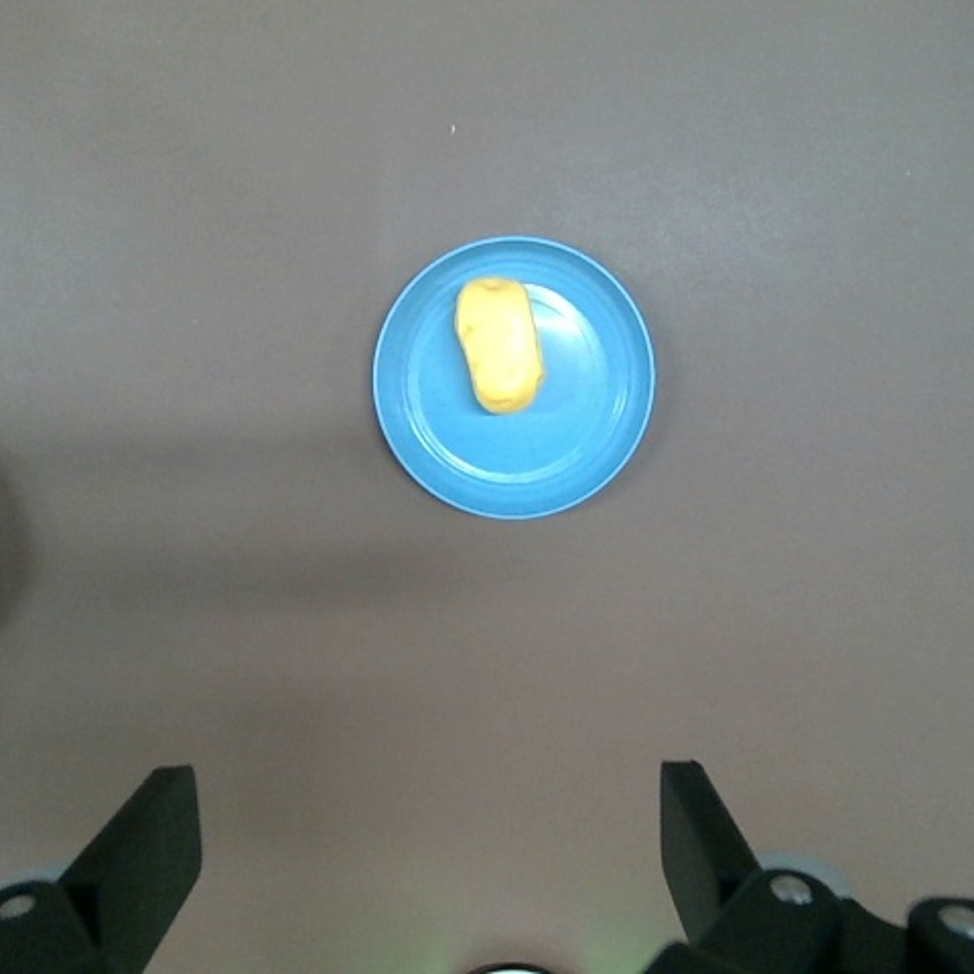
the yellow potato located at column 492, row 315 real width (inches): 1.9
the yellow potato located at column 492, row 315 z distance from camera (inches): 20.3
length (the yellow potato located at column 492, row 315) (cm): 8.9
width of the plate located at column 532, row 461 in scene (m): 0.198
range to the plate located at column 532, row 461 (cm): 57.9
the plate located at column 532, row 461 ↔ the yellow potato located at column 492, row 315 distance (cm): 11.8
